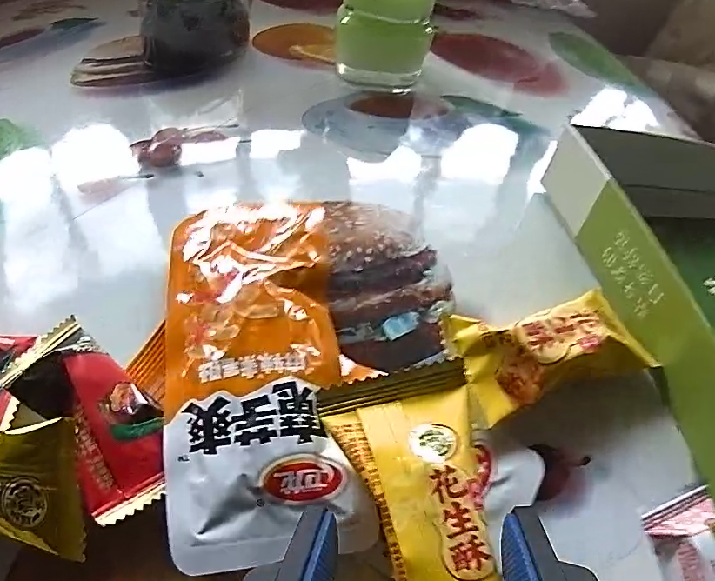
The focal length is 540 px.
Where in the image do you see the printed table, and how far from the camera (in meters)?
(71, 169), 0.216 meters

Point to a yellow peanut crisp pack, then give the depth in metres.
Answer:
[437,543], 0.106 metres

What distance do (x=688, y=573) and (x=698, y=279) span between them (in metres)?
0.152

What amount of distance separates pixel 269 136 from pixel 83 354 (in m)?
0.146

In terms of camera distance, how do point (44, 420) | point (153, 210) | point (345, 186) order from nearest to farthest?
point (44, 420) → point (153, 210) → point (345, 186)

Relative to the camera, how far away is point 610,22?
59.1 centimetres

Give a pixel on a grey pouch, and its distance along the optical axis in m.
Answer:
(237, 482), 0.121 m

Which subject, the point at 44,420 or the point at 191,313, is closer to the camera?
the point at 44,420

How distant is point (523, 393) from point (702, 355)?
0.066 meters

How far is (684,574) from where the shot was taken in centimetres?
10.8

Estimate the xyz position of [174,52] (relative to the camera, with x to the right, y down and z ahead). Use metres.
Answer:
(-0.107, -0.141, 0.278)

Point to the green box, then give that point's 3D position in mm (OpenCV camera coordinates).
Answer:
(645, 256), at (103, -16, 173)

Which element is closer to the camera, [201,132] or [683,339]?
[683,339]

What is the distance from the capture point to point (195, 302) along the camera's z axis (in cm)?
15.9

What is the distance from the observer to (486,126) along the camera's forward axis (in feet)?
0.893

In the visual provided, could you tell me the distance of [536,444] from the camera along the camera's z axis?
15.3 cm

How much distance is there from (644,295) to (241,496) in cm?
15.3

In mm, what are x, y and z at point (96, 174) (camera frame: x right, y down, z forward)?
(-115, -55, 214)

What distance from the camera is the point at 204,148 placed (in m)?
0.231

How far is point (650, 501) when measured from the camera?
0.143m

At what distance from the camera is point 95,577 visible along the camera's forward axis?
0.371 ft
